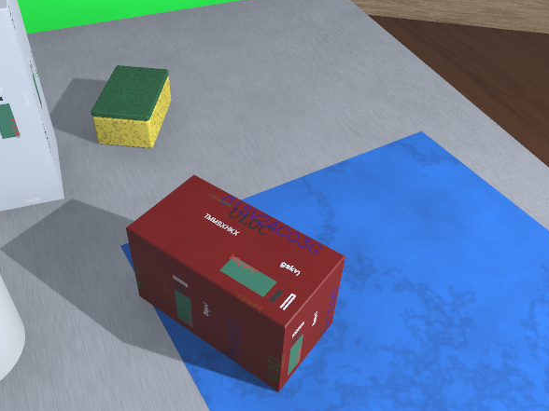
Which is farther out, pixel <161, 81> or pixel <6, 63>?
pixel <161, 81>

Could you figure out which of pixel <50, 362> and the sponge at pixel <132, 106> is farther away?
the sponge at pixel <132, 106>

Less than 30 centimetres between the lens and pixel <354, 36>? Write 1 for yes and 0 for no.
0

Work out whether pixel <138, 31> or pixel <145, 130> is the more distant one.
pixel <138, 31>

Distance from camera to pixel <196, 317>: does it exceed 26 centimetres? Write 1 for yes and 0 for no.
1

